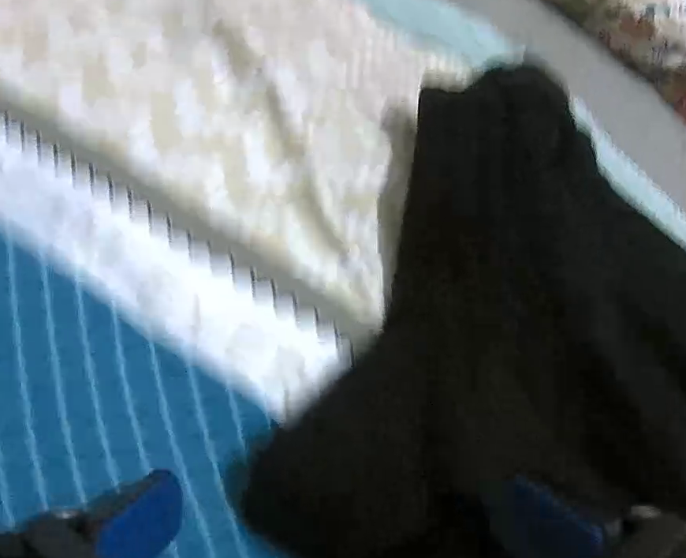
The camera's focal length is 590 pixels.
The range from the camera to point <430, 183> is 0.28 m.
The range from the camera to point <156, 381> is 0.18 m.
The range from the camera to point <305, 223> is 0.24 m.
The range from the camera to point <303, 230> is 0.24 m.
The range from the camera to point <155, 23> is 0.27 m.
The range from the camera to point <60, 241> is 0.19 m.
